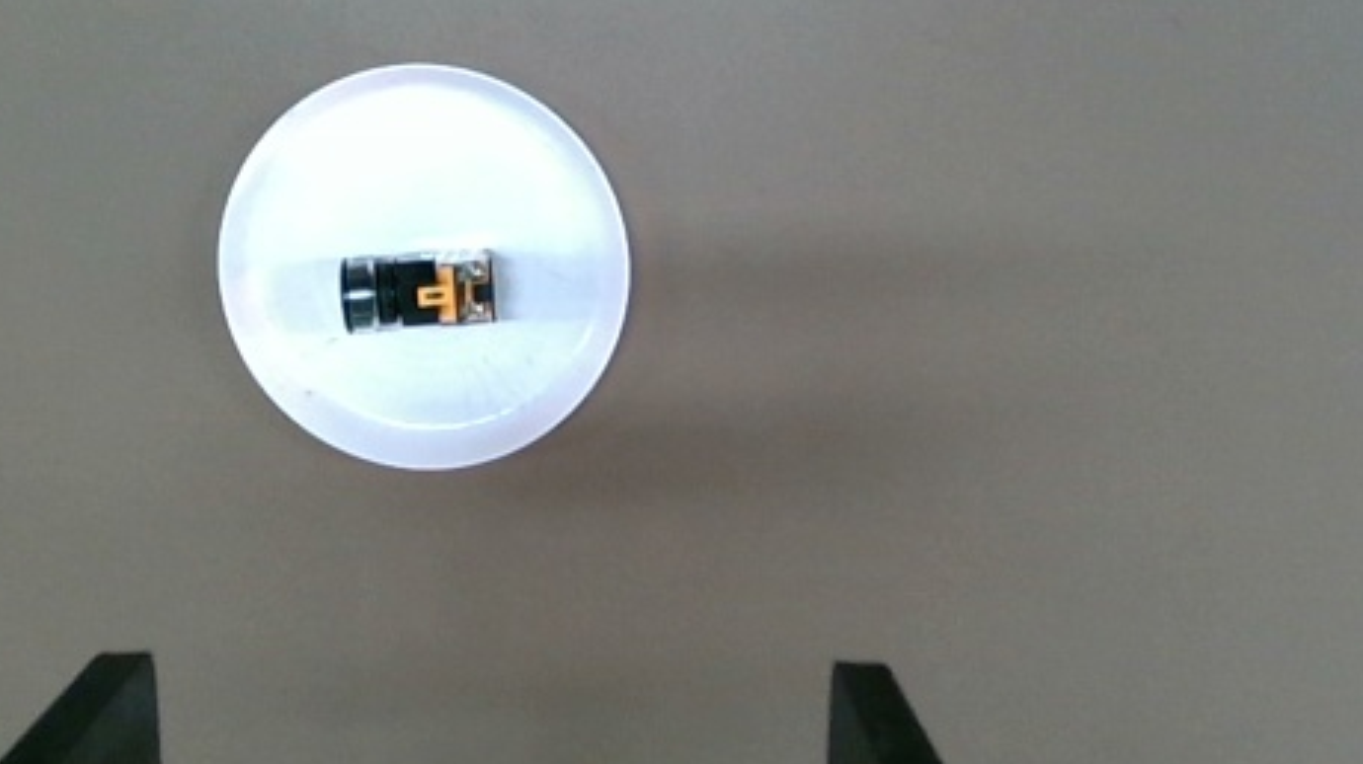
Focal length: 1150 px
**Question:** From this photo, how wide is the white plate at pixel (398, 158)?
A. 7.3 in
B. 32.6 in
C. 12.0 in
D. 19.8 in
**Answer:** A.

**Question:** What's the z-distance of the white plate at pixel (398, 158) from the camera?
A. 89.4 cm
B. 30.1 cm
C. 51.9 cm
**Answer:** C.

